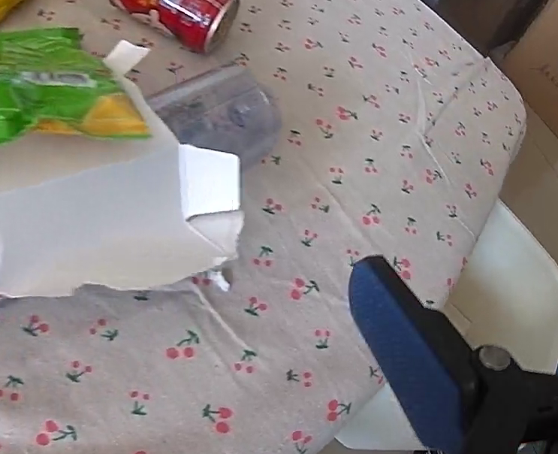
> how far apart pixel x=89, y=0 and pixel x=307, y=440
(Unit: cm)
34.2 cm
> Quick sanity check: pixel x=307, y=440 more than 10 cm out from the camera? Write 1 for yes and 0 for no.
1
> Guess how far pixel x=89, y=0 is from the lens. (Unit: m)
0.306 m
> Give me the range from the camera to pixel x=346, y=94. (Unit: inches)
14.3 in
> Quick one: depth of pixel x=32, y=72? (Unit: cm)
16.5 cm
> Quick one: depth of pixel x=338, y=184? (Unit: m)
0.317 m
